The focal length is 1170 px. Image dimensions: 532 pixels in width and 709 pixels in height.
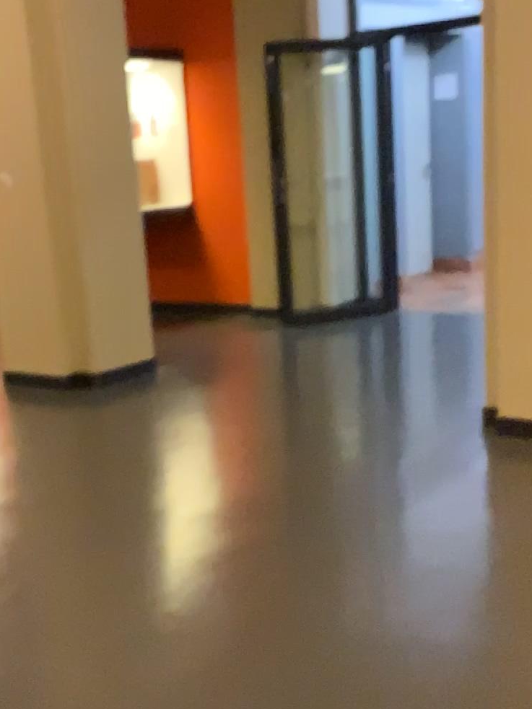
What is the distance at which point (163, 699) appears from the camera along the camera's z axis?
296 cm

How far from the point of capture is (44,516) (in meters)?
4.50

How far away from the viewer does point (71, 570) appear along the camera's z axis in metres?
3.92

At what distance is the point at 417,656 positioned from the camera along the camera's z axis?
316 cm

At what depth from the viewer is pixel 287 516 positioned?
439cm

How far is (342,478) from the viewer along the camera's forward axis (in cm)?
484

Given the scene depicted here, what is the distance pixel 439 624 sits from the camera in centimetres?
337
